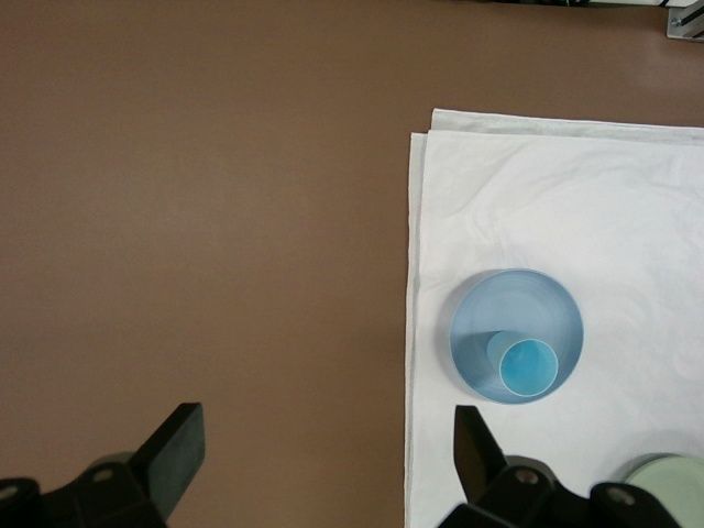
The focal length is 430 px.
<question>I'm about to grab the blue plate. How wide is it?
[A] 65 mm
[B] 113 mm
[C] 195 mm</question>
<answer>C</answer>
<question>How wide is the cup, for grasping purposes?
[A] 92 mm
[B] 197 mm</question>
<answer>A</answer>
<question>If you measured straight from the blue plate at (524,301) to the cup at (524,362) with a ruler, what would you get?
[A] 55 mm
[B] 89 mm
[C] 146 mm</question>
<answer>B</answer>
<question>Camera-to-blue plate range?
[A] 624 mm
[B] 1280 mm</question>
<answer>A</answer>
